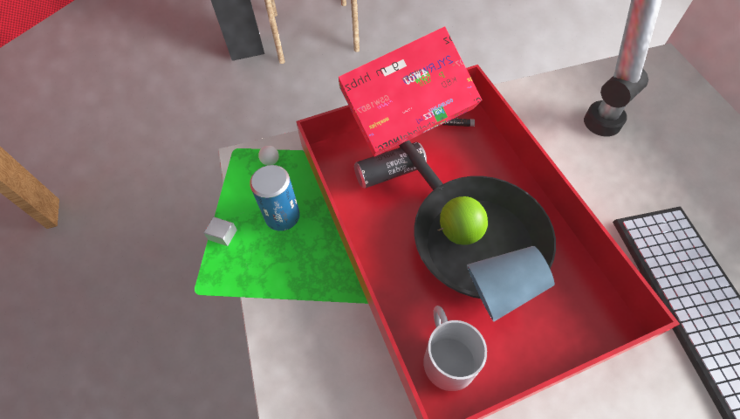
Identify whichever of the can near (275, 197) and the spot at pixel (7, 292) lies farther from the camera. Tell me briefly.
That would be the spot at pixel (7, 292).
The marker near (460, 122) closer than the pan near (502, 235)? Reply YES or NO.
NO
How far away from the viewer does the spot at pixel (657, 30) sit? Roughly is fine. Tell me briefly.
Approximately 2348 mm.
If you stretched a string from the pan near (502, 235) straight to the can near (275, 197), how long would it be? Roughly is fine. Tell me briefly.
My estimate is 407 mm.
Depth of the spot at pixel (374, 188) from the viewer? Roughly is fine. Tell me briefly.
Maybe 892 mm.
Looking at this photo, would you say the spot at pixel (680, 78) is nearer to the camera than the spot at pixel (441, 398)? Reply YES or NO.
NO
